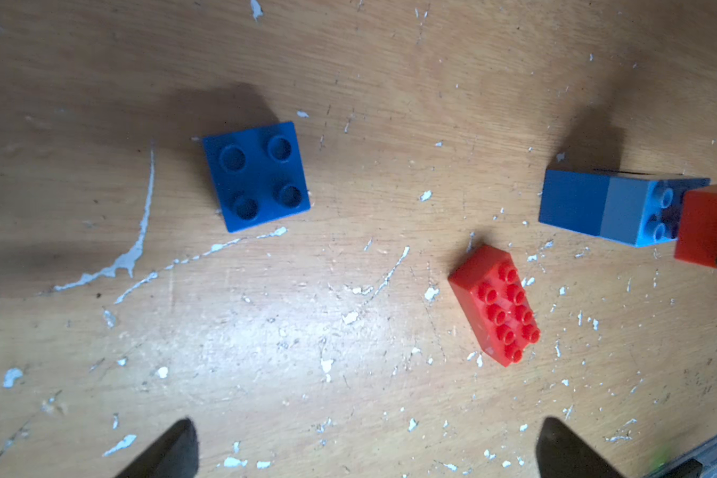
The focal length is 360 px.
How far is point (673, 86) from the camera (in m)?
0.27
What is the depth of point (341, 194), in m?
0.17
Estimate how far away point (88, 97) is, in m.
0.12
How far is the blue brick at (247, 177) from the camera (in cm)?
12.7
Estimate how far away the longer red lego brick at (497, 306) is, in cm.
21.2
